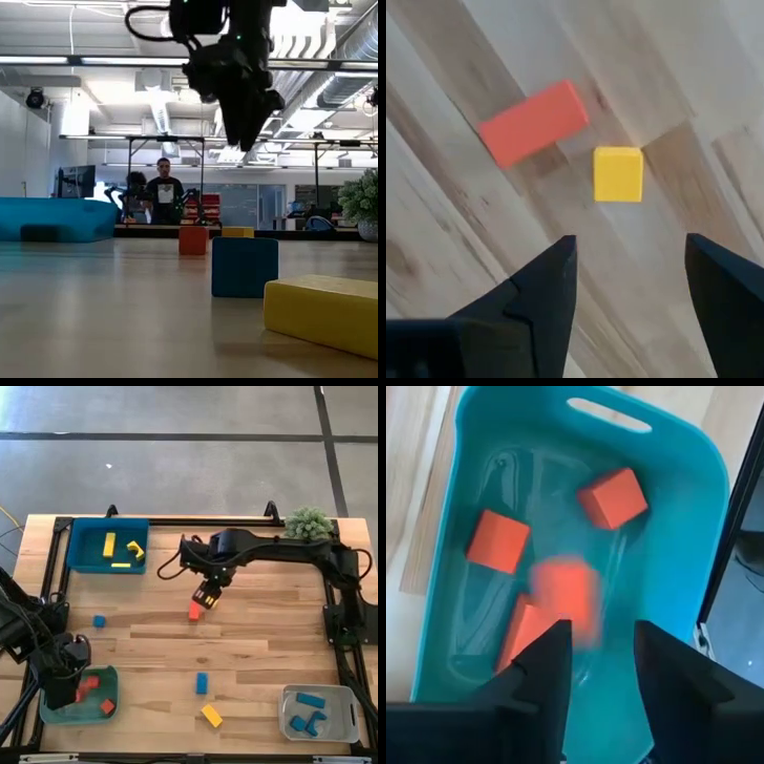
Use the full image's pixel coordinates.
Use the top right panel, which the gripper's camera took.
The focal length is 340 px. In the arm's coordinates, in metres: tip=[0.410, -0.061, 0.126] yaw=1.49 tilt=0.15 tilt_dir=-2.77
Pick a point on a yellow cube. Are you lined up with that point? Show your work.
Yellow cube: at (618, 172)
Spot straight below the gripper: (631, 183)
Error right in the image ≈ -0.009 m
Error up in the image ≈ 0.006 m
Image right, in the arm's axes = (cos(yaw), sin(yaw)) = (cos(1.49), sin(1.49)) = (0.081, 0.997)
Image up, in the arm's axes = (-sin(yaw), cos(yaw)) = (-0.997, 0.081)
Move = error right * image right + error up * image up = -0.009 * (0.081, 0.997) + 0.006 * (-0.997, 0.081) = (-0.007, -0.008) m
New position = tip + move = (0.410, -0.061) + (-0.007, -0.008) = (0.403, -0.069) m
Distance to move = sqrt((-0.007)^2 + (-0.008)^2) = 0.011 m
Lined up (within 0.02 m)? 0.011 < 0.02, so yes
